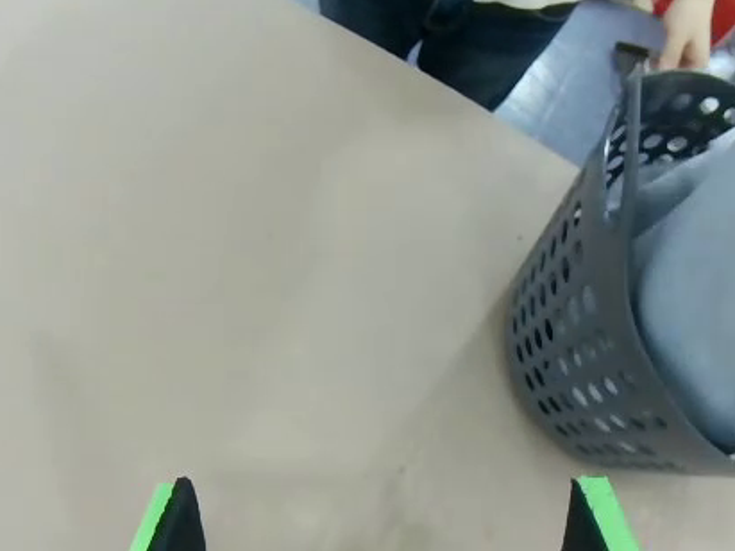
Of the spot at (696, 542) and the basket at (585, 349), the one nearer the lens is the basket at (585, 349).
From where the picture was taken, the spot at (367, 469) is about 426mm away.
Looking through the camera, the spot at (499, 525) is about 426mm away.
Checking the spot at (363, 138) against the spot at (11, 301), the farther from the camera turns out to be the spot at (363, 138).
